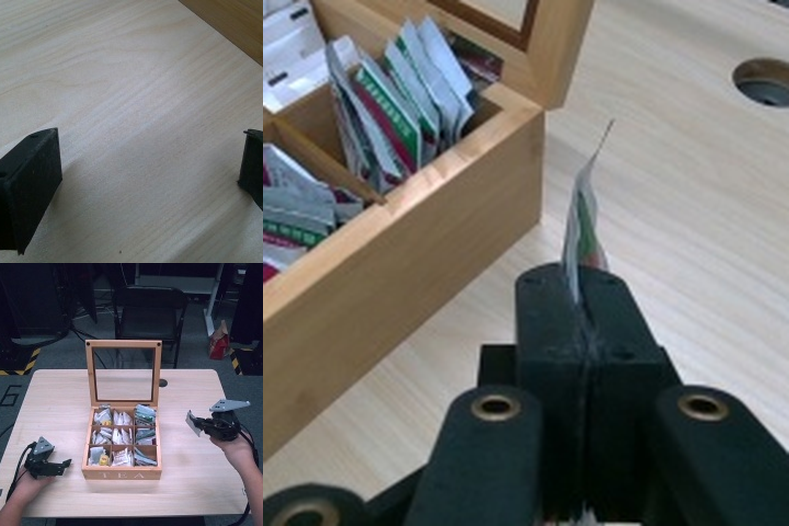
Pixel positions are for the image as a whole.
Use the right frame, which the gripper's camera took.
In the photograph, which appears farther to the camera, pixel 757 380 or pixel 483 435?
pixel 757 380

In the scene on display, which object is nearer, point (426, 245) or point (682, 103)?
point (426, 245)

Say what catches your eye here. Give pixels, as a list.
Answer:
- tea packet (584, 234)

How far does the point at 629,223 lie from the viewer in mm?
308

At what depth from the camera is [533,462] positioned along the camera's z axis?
0.06 m

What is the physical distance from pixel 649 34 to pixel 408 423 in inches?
12.24

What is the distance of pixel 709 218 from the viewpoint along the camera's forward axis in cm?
31.1

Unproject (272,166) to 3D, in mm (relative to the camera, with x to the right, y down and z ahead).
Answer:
(-103, -39, 238)

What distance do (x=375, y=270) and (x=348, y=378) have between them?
0.185 ft

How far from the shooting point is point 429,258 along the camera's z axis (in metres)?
0.25

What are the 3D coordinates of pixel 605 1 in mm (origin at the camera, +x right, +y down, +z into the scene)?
(58, -191, 435)

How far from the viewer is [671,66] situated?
38.8 cm

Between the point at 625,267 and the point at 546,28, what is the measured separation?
0.386 ft

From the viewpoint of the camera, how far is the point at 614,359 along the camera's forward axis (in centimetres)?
7.8

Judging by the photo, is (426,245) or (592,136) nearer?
(426,245)

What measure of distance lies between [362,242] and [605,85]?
22.8 centimetres

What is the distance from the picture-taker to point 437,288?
0.26 metres

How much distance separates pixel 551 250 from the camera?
0.30 meters
